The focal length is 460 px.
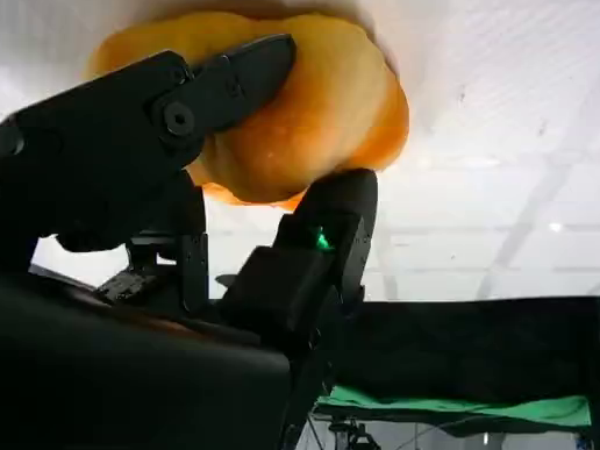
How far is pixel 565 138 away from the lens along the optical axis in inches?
7.40

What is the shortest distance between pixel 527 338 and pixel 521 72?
2.205 ft

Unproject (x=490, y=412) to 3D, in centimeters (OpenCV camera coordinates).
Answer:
(31.3, 30.9, 73.6)

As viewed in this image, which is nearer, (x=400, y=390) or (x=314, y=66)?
(x=314, y=66)

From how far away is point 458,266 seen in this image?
35.1 cm

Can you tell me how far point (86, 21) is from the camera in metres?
0.147

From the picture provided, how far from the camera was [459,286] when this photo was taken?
1.313 feet

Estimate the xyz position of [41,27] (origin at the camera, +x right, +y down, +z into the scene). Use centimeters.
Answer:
(-8.5, -6.5, 15.0)

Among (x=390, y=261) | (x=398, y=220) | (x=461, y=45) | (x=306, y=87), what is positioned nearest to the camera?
(x=306, y=87)

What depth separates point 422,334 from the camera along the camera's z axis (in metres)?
0.736

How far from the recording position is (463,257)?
33.3cm

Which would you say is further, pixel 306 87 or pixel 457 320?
pixel 457 320

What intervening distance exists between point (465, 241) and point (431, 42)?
183 mm

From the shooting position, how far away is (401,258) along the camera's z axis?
1.123ft

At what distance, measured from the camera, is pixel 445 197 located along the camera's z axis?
24.4 centimetres

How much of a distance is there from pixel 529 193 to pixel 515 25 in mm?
121

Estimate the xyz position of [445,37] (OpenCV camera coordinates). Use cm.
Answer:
(4.5, -5.8, 14.3)

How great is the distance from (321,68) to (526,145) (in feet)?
0.383

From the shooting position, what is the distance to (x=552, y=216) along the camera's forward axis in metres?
0.258

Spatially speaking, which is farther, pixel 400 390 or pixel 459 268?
pixel 400 390

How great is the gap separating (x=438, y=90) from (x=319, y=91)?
6.4cm

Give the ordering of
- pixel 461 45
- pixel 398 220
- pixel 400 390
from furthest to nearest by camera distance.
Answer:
pixel 400 390
pixel 398 220
pixel 461 45
